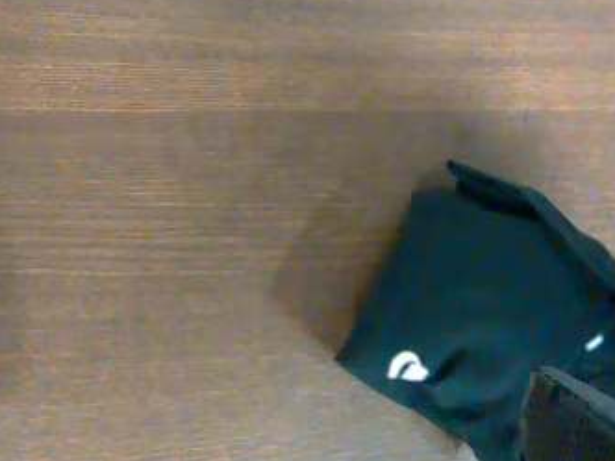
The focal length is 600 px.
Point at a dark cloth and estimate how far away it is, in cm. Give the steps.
Pixel: (502, 291)
Edges: (443, 428), (577, 232)
Span in the image = √((577 − 443)² + (428 − 232)²) = 237 px
Real span ≈ 13.9 cm
Depth = focal length × real span / span in the image = 600 × 13.9 / 237 = 35.2 cm
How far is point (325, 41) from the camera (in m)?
0.415
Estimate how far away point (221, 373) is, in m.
0.363
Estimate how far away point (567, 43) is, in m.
0.445
